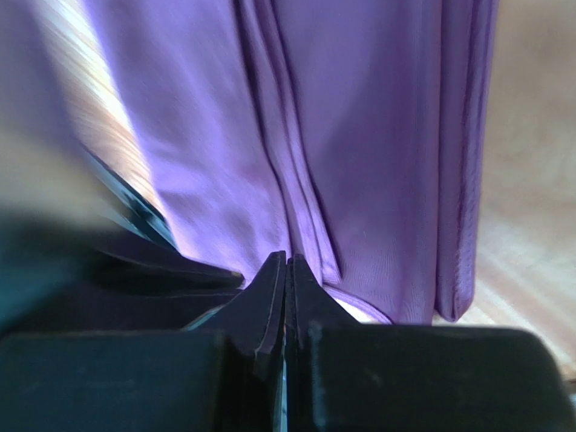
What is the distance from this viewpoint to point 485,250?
0.458 feet

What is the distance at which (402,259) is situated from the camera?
15.7 centimetres

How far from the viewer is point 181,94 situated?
0.588 ft

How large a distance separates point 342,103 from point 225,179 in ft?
0.258

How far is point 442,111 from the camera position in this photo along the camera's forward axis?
0.394 ft

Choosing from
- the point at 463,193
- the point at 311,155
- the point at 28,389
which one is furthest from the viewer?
the point at 311,155

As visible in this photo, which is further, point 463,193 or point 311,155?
point 311,155

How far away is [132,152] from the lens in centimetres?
23.7

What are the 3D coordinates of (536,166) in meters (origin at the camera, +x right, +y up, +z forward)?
(0.074, 0.015, 0.115)

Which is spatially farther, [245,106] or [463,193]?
[245,106]

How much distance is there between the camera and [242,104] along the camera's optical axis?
0.161 meters

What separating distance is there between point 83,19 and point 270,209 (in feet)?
0.444

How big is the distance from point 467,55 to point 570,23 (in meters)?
0.024

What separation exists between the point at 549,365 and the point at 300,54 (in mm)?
127

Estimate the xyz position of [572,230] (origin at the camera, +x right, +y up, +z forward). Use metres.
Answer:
(0.087, -0.005, 0.119)

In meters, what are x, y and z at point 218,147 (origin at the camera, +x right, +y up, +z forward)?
(-0.033, 0.032, 0.184)

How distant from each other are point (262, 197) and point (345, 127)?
5.9 cm

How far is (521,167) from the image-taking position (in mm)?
118

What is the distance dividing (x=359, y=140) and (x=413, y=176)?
0.023 metres

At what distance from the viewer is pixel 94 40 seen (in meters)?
0.197

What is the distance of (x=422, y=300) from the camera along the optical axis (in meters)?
0.160

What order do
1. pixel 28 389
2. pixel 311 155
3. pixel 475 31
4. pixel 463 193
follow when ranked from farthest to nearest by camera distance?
pixel 311 155 > pixel 463 193 > pixel 475 31 > pixel 28 389

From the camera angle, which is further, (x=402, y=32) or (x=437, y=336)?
(x=402, y=32)
